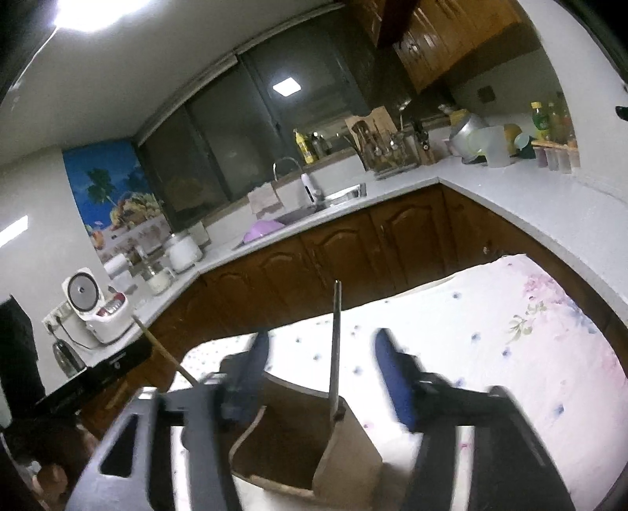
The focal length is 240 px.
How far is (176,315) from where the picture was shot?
1147 mm

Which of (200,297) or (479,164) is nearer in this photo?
(479,164)

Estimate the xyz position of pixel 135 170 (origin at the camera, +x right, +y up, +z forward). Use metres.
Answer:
(-1.761, 0.957, 1.675)

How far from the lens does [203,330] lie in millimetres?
1290

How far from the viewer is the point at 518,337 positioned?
0.225m

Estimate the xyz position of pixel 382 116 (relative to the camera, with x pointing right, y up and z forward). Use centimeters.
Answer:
(37.4, 91.0, 119.1)

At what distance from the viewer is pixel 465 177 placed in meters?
0.739

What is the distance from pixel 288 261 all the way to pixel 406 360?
1.180 metres

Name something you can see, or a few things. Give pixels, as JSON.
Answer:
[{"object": "thin metal utensil", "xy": [335, 350]}, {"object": "white rice cooker", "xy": [96, 310]}]

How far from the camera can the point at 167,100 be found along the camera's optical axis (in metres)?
1.462

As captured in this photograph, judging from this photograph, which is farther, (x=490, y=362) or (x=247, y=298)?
(x=247, y=298)

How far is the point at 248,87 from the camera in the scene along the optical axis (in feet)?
4.785

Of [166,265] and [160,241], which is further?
[160,241]

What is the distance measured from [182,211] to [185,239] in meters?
0.658

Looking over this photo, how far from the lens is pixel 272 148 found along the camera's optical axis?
1659mm

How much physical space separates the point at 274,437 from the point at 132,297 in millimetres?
1743

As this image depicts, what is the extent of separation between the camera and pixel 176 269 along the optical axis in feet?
5.051

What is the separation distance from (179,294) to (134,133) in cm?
188.6
